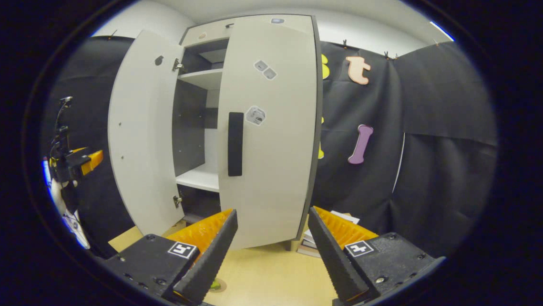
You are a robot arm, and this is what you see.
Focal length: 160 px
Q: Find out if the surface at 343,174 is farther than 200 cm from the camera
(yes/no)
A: No
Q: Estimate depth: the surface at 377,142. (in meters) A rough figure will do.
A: Around 0.86 m.
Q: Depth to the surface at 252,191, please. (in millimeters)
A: Looks like 386 mm.
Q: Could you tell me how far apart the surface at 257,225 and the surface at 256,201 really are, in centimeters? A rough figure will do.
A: About 10 cm.
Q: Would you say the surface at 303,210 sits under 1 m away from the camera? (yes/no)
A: Yes
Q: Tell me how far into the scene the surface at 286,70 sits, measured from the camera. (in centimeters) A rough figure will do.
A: About 34 cm from the camera.
